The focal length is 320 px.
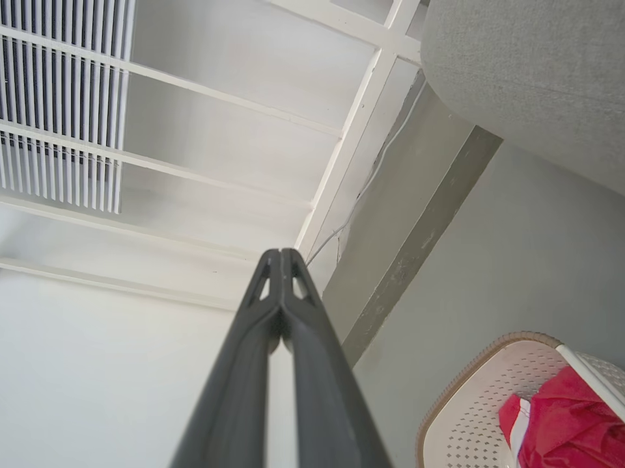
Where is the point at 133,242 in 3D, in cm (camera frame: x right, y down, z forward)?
(-53.1, 2.7, 88.6)

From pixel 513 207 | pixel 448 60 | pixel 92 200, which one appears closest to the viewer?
pixel 448 60

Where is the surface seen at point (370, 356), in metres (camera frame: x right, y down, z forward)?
(0.149, 0.324, 0.862)

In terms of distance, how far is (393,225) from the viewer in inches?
30.65

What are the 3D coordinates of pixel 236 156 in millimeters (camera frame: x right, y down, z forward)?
(-228, -234, 939)

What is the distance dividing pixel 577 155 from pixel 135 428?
103.8 centimetres

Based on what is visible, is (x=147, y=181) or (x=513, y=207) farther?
(x=147, y=181)

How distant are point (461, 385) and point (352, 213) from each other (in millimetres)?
644

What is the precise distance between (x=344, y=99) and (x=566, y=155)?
2.455ft

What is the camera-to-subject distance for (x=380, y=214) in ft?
2.792

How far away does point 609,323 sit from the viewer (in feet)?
1.347

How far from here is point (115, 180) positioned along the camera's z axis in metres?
0.763

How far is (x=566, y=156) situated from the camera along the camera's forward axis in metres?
0.238

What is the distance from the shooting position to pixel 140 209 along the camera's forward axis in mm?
914

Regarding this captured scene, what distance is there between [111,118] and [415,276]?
778 mm

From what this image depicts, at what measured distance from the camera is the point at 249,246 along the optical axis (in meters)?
1.072

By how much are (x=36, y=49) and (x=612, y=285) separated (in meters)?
1.012

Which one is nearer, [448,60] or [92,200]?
[448,60]

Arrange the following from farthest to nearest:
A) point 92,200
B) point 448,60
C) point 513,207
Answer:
point 92,200, point 513,207, point 448,60

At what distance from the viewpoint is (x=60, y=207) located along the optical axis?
75.6 cm

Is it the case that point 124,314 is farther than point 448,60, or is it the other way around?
point 124,314

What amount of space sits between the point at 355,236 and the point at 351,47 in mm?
508

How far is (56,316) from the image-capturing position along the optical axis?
2.537ft
